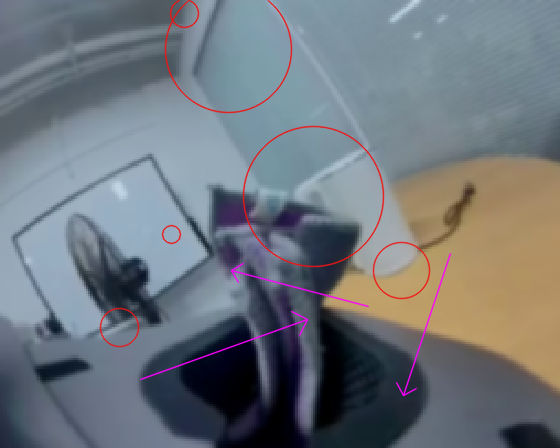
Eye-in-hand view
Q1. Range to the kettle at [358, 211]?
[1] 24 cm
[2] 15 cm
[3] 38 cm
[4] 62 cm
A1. [3]

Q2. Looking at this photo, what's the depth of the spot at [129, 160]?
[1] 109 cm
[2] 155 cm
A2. [2]

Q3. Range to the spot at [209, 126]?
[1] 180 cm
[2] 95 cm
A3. [1]

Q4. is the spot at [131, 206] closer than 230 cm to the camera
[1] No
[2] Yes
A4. [2]

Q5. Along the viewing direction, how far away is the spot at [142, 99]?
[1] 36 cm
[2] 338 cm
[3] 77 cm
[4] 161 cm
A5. [4]

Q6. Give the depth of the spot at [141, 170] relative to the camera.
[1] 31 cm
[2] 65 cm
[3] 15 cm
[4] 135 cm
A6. [4]

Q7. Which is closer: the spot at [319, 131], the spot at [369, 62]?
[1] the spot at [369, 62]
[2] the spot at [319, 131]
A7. [1]

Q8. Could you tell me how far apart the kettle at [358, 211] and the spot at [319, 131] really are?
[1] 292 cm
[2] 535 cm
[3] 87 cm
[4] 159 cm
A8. [3]

